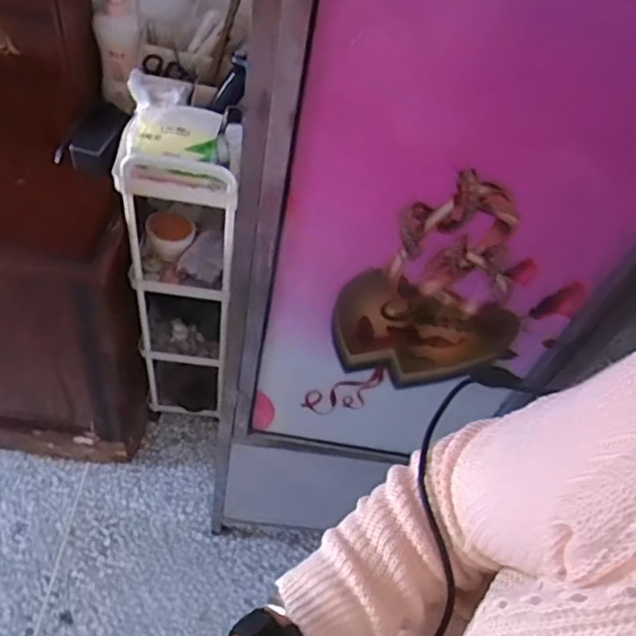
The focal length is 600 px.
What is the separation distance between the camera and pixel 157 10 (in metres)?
1.028

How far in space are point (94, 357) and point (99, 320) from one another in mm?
81

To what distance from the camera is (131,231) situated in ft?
3.321

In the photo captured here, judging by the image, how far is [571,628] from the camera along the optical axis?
0.225 meters

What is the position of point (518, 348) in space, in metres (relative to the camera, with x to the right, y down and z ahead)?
(0.252, 0.038, 0.749)

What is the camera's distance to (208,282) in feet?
3.772

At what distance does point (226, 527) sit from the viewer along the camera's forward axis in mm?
1422

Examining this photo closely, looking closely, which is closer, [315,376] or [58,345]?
[315,376]

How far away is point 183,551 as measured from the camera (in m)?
1.378

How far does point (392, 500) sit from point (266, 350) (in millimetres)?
445

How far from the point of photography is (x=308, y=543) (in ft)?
4.692

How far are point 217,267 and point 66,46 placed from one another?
446 millimetres

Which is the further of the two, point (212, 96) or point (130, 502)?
point (130, 502)

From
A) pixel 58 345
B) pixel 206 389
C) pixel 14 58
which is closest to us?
pixel 14 58

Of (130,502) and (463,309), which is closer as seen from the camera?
(463,309)

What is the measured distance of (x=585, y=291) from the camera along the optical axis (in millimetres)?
654

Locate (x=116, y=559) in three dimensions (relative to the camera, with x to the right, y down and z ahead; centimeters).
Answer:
(-45.4, 54.4, 134.3)

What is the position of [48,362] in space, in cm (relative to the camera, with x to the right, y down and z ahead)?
(-56.2, 9.3, 124.5)

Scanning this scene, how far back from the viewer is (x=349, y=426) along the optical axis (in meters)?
0.946

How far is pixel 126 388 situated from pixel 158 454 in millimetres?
211

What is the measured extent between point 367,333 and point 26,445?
105.6 cm

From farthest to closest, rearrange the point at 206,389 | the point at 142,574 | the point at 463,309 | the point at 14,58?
the point at 206,389, the point at 142,574, the point at 14,58, the point at 463,309

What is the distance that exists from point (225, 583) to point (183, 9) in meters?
1.177
